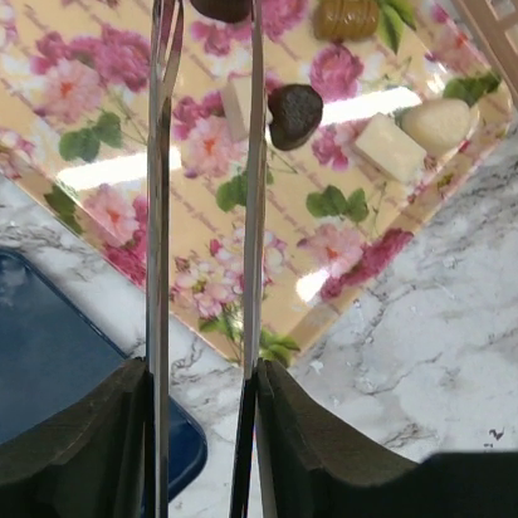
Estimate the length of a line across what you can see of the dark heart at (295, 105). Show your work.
Physical span ≈ 3.2 cm
Edge pixels: (294, 83), (298, 147)
Apparent span = √((298 − 294)² + (147 − 83)²) = 64 px
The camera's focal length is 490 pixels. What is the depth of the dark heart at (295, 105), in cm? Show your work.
Depth = focal length × physical span / apparent span = 490 × 3.2 / 64 = 24.5 cm
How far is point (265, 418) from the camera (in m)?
0.11
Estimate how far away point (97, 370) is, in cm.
29.6
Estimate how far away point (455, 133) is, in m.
0.26
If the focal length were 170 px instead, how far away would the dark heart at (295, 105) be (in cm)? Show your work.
Depth = focal length × physical span / apparent span = 170 × 3.2 / 64 = 8.5 cm
